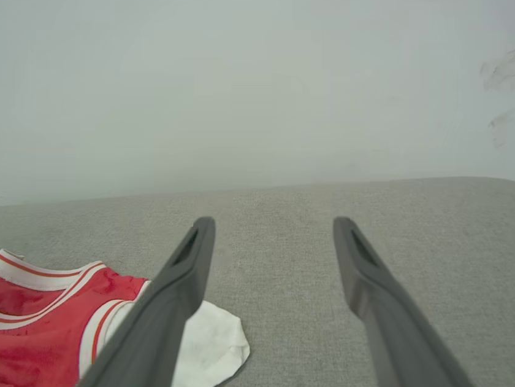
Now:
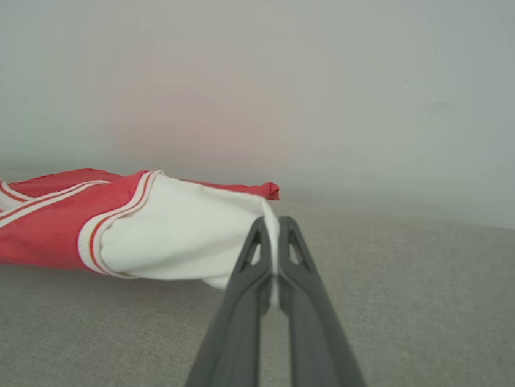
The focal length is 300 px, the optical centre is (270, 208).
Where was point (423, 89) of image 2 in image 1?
[407, 94]
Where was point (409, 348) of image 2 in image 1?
[438, 246]
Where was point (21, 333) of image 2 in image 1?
[153, 275]
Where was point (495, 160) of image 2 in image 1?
[473, 142]
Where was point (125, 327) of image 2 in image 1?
[232, 260]
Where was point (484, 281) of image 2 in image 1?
[481, 207]
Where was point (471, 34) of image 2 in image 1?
[435, 50]
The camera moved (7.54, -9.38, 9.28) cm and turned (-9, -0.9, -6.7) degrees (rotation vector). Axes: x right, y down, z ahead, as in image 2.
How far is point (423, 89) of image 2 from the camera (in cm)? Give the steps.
Match in image 1: (407, 94)
Lens distortion: small
With the camera's turn undone = (407, 94) rotated by (9, 0.9, 6.7) degrees = (439, 54)
Disparity in y = 54 − 89 = -35 px
Pixels from centre = 54 − 208 = -154 px
Depth = (focal length × move down − pixels from centre × move ahead) / disparity = (300 × (-9.38) − (-154) × 9.28) / (-35) = (-2814 − (-1429.12)) / (-35) = -1384.88 / (-35) = 39.6 cm
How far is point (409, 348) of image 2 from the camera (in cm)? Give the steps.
Match in image 1: (438, 246)
Lens distortion: small
With the camera's turn undone = (438, 246) rotated by (9, 0.9, 6.7) degrees = (439, 218)
Disparity in y = 218 − 348 = -130 px
Pixels from centre = 218 − 208 = 10 px
Depth = (focal length × move down − pixels from centre × move ahead) / disparity = (300 × (-9.38) − 10 × 9.28) / (-130) = (-2814 − 92.8) / (-130) = -2906.8 / (-130) = 22.4 cm
